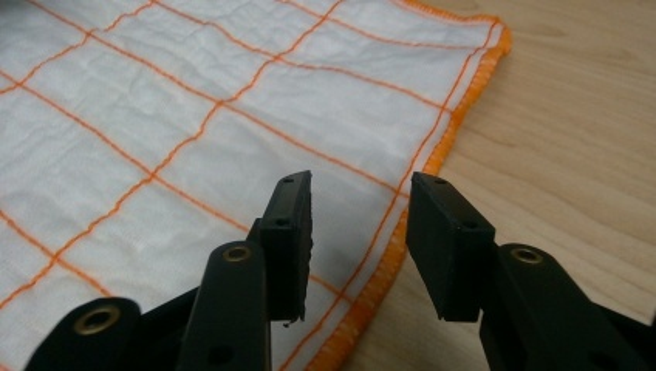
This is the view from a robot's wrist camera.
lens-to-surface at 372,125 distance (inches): 6.1
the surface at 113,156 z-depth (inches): 5.6
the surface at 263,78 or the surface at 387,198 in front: surface at 387,198
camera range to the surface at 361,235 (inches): 5.0
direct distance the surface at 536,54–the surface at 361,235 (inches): 5.7
